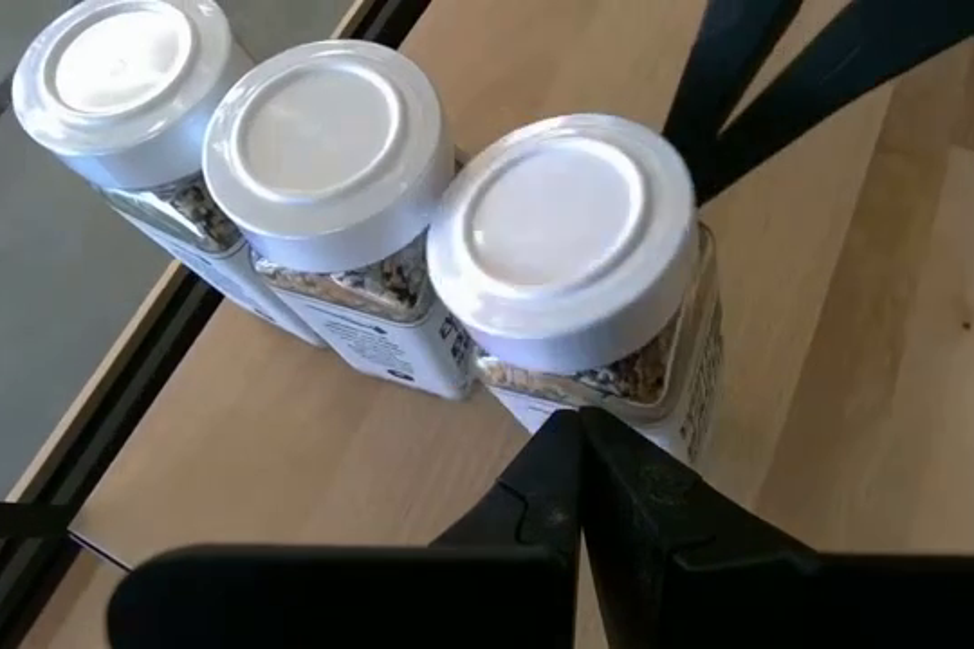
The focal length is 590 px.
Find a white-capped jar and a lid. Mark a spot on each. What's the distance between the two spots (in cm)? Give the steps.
White-capped jar: pixel (130, 69), depth ≈ 11.3 cm
Lid: pixel (327, 163), depth ≈ 10.2 cm
Gap in the image plane ≈ 4.8 cm
Depth gap = 11.3 - 10.2 = 1.1 cm
Straight-line distance = √(gap in the image plane² + depth gap²) = √(4.8² + 1.1²) = 4.9 cm
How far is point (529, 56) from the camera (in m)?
0.249
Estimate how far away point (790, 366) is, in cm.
23.7
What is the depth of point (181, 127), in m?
0.108
